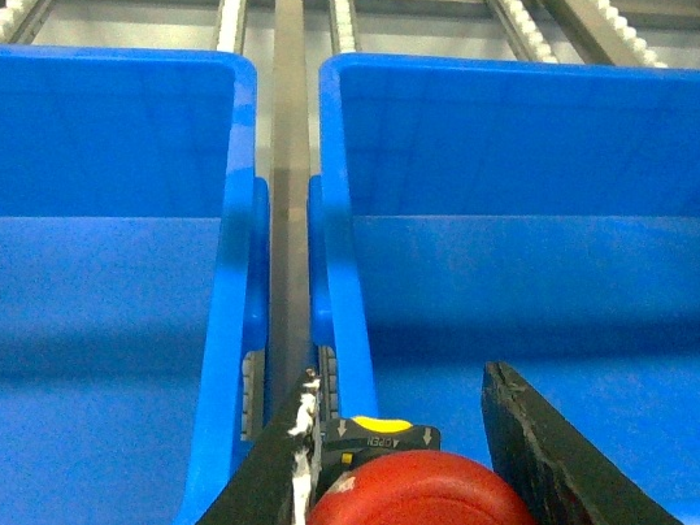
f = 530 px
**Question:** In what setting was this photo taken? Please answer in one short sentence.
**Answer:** The view looks down on blue bins set beside metal framing and rails.

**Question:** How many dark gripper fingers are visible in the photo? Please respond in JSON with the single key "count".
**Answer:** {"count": 2}

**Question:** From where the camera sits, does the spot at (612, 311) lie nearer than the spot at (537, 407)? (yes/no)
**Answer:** no

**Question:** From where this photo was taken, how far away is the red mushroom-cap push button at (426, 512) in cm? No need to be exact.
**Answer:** about 7 cm

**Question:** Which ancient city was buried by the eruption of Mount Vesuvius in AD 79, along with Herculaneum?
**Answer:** Pompeii

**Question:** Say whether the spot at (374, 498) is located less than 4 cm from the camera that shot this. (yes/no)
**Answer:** no

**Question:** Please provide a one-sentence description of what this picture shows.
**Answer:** A robotic gripper holds a red, dome-topped object with a black and yellow part above two empty-looking blue bins placed side by side.

